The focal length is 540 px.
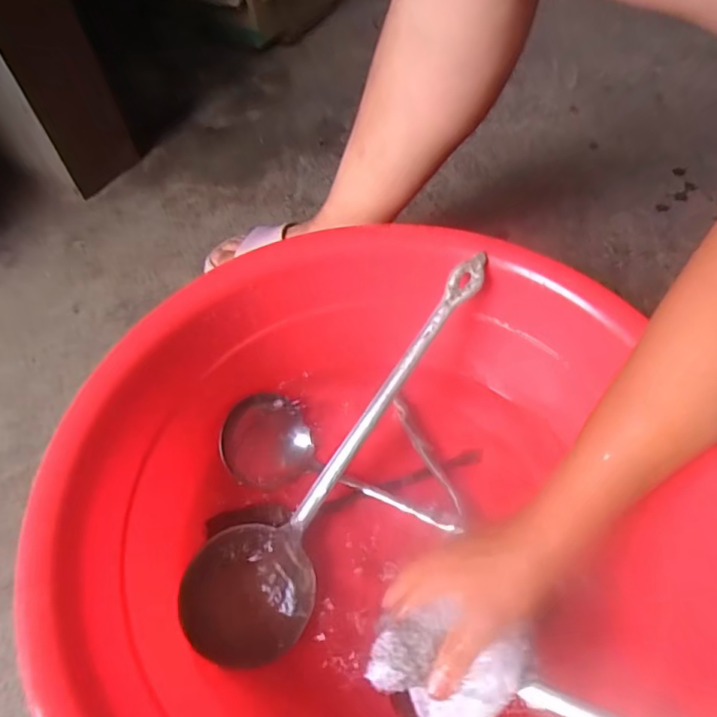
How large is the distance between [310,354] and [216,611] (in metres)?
0.241

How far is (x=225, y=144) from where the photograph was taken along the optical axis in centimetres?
90.4

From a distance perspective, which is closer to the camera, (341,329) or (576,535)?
(576,535)

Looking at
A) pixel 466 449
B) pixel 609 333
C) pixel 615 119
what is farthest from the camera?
pixel 615 119

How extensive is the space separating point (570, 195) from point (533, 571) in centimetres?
64.1

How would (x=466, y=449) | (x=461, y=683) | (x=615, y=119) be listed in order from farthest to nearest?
(x=615, y=119) > (x=466, y=449) > (x=461, y=683)

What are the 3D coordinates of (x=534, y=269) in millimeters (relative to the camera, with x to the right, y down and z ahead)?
(150, -76, 456)

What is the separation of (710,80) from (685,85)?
1.46 inches

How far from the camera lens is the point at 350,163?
1.713 ft

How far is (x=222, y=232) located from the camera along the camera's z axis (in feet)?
2.516

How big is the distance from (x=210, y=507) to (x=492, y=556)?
26.8 centimetres

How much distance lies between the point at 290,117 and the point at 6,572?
80.1 centimetres

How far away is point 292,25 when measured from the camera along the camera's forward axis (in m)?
1.166

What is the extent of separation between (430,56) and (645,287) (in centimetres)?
42.9

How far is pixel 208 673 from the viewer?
0.397 metres

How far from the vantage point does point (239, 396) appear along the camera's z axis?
1.651 feet

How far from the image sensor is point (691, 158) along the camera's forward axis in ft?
2.681

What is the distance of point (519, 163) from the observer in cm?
86.9

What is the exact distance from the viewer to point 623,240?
704 millimetres

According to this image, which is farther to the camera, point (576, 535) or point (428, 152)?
point (428, 152)

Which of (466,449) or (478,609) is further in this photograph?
(466,449)

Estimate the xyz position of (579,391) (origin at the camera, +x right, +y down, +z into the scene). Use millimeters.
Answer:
(191, 28, 465)

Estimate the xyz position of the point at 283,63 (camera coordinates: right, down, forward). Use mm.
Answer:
(-151, -594, 1082)
